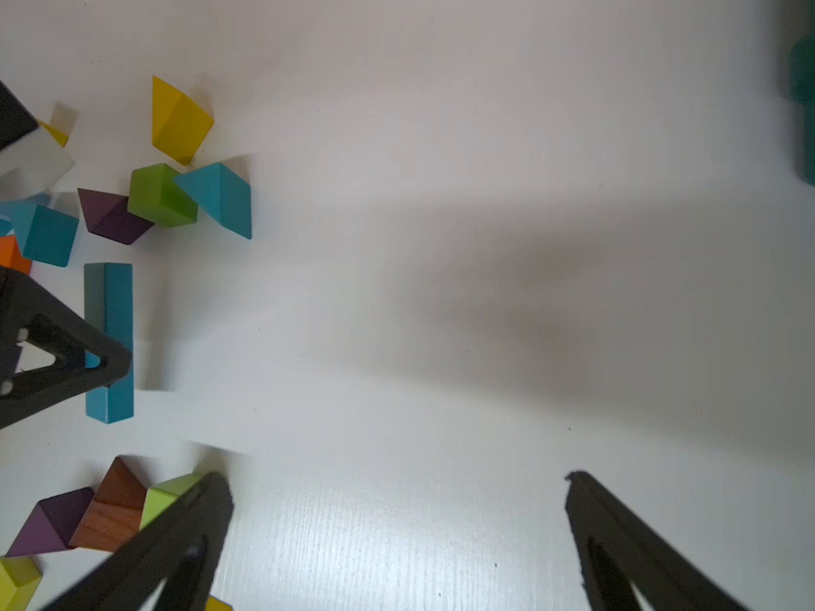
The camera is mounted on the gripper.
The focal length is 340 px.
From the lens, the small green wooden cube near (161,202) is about 23.0 cm away.
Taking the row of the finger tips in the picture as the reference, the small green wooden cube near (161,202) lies above it.
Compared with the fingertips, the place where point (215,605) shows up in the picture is lower.
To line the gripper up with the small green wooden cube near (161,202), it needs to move 15.4 cm left.
